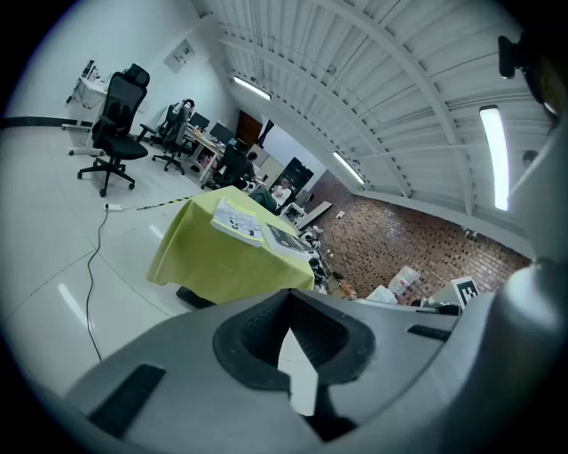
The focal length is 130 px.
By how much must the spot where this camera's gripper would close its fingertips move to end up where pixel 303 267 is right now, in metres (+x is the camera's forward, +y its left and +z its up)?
(0.495, -0.069, -0.143)

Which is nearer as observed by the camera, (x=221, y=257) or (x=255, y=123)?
(x=221, y=257)

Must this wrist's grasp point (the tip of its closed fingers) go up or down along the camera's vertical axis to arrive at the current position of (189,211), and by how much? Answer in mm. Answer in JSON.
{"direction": "up", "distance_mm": 104}

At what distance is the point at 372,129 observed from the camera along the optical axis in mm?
2051

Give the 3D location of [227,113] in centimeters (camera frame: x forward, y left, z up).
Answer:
(395.4, 223.0, 425.9)

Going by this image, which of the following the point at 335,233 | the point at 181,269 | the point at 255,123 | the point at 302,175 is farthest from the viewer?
the point at 302,175

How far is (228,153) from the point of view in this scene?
206.4 centimetres

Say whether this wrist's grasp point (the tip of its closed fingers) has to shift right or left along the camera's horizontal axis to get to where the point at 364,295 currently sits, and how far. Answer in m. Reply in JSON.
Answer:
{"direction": "right", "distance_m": 1.477}

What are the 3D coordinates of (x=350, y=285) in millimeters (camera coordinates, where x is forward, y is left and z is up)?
(2610, -1375, -1301)

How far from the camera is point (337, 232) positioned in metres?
4.136

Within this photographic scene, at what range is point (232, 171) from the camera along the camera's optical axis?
2.186m

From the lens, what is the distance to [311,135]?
3.711 meters

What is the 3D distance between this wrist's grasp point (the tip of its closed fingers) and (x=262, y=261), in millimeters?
445

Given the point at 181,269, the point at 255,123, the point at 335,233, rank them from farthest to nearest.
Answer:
the point at 255,123
the point at 335,233
the point at 181,269

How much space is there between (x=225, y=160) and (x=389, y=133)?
299.9 cm

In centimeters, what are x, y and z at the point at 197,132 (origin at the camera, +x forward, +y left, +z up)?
(234.3, 201.3, 210.2)

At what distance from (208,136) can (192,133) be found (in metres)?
0.511

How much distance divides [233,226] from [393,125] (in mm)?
2861

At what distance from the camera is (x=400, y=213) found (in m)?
2.534

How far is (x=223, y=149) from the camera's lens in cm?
267.6

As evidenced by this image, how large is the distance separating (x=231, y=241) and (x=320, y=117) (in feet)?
12.566

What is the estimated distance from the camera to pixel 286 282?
1.920 feet

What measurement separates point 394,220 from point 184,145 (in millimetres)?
4503

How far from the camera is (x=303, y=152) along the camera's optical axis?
292.40 inches

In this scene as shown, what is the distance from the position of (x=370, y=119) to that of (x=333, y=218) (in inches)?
135.43

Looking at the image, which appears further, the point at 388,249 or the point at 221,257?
the point at 388,249

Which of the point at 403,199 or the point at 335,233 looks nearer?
the point at 403,199
